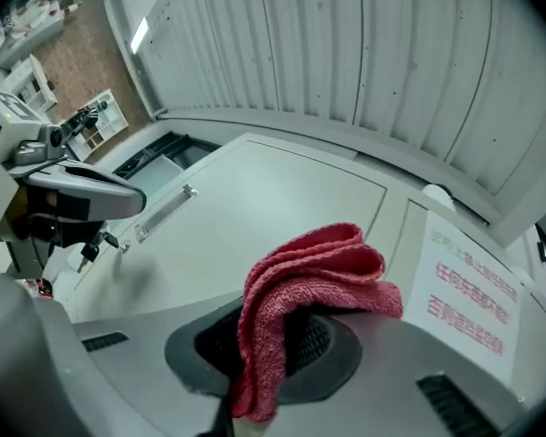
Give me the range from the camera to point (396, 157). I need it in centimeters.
The depth is 80.1 centimeters.
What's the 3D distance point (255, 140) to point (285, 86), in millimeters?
Close to 1298 millimeters.
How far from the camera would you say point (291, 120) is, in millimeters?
That's 1188 millimeters.
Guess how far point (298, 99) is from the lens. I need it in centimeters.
Around 110.9 centimeters.
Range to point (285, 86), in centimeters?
Point (285, 86) sits about 108.6 centimeters away.
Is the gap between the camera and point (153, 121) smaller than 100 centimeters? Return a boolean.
false
